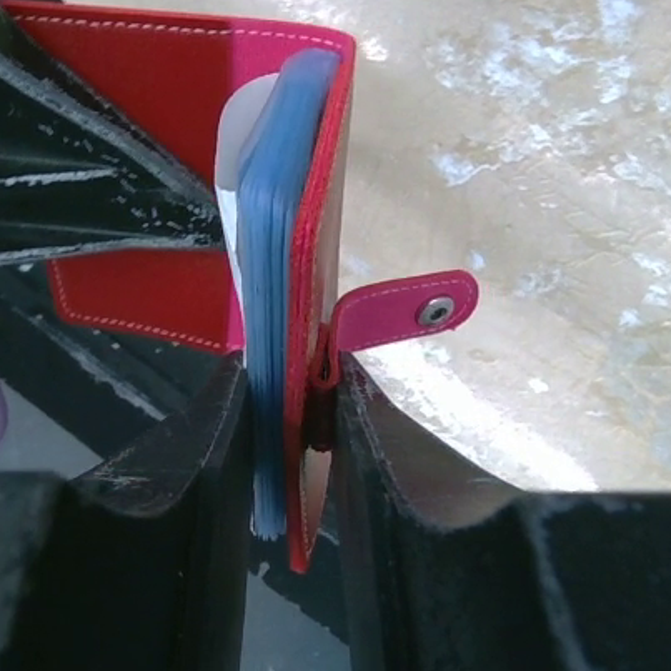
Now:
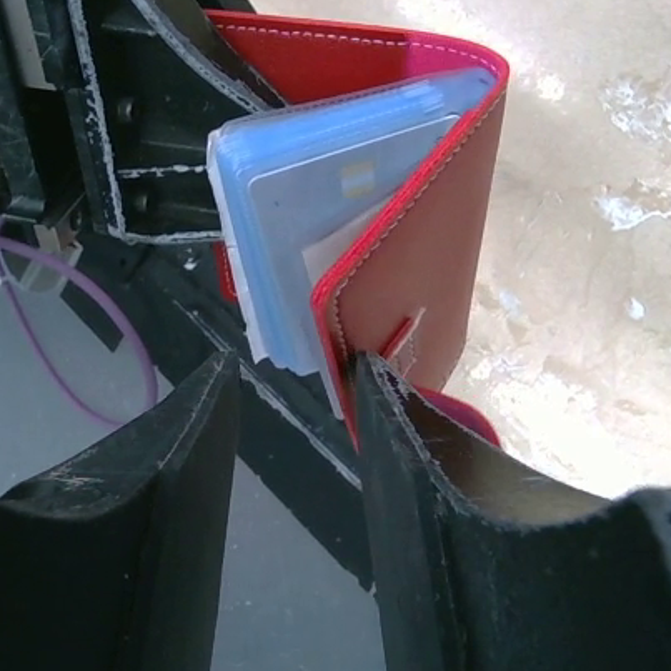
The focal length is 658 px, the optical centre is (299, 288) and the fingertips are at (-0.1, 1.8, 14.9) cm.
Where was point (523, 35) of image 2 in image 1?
out of view
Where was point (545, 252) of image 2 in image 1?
[387, 214]
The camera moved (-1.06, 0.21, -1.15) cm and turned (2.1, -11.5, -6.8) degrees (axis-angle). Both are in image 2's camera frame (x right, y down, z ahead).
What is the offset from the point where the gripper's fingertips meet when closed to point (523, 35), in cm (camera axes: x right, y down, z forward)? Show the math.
In image 1: out of view, so can't triangulate
Depth by eye ≈ 33.3 cm
Right of the camera ≈ 11.5 cm
Down from the camera ≈ -12.9 cm
Offset = (right, down, depth) − fingertips = (11.5, -12.9, 33.3) − (-0.1, 1.8, 14.9) = (11.6, -14.7, 18.4) cm
Is that point where the fingertips would close? no
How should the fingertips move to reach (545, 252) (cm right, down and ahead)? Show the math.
In image 1: (387, 214)
Lens distortion: small, but the shift is too small to rely on once the turn is undone
Depth by eye ≈ 33.5 cm
Right of the camera = (x − centre x) × depth ÷ focal length = (545 − 299) × 33.5 ÷ 658 = 12.5 cm
Down from the camera = (y − centre y) × depth ÷ focal length = (252 − 288) × 33.5 ÷ 658 = -1.8 cm
Offset = (right, down, depth) − fingertips = (12.5, -1.8, 33.5) − (-0.1, 1.8, 14.9) = (12.6, -3.6, 18.6) cm
Is that point where the fingertips would close? no
